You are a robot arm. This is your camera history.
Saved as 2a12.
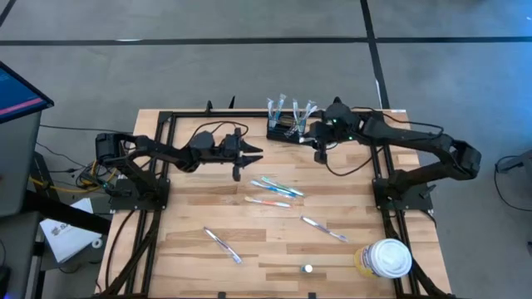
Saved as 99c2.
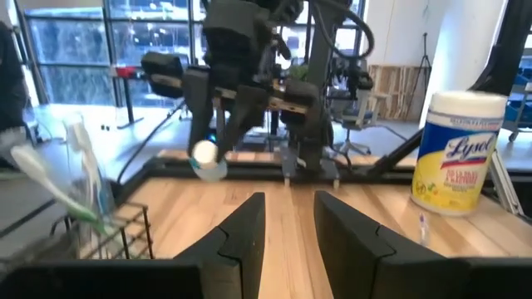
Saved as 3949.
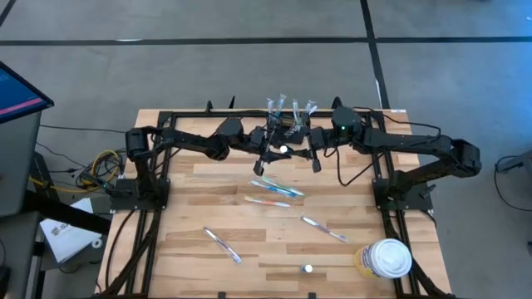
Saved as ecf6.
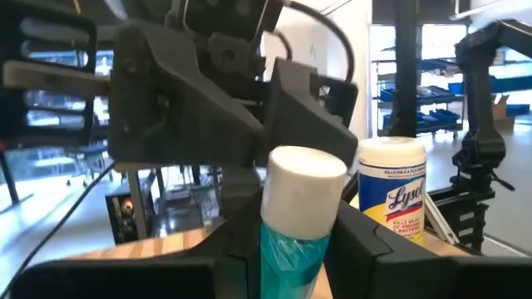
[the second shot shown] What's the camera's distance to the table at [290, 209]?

approx. 49.1 centimeters

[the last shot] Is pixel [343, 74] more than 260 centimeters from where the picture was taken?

yep

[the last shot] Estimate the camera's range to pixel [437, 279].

approx. 4.2 centimeters

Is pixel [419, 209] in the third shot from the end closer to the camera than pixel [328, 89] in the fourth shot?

nope

